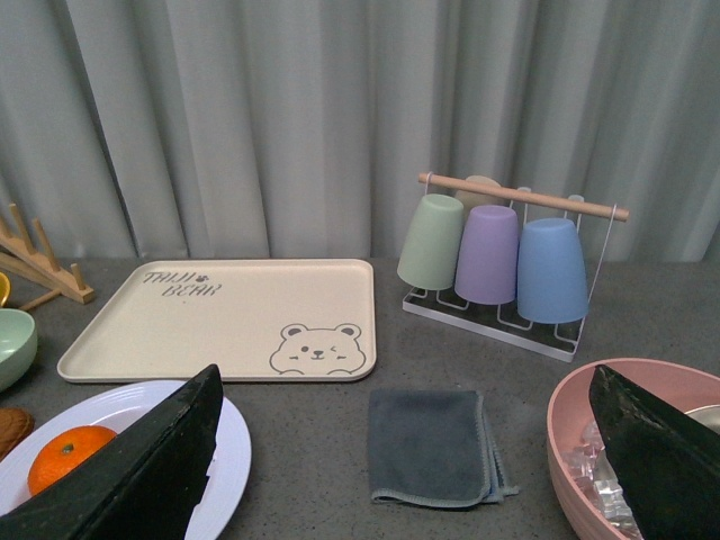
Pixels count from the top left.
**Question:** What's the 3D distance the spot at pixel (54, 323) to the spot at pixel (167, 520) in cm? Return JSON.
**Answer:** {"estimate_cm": 68.0}

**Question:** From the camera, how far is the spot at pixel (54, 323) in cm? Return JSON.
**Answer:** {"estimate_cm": 62.8}

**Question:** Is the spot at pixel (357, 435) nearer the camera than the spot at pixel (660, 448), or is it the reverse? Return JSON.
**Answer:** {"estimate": "spot at pixel (660, 448)"}

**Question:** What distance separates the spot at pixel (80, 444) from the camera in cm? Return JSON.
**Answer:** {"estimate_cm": 36.8}

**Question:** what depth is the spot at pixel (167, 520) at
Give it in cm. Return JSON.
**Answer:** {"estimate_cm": 7.7}

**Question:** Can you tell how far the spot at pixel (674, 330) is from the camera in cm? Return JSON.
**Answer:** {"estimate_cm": 59.9}

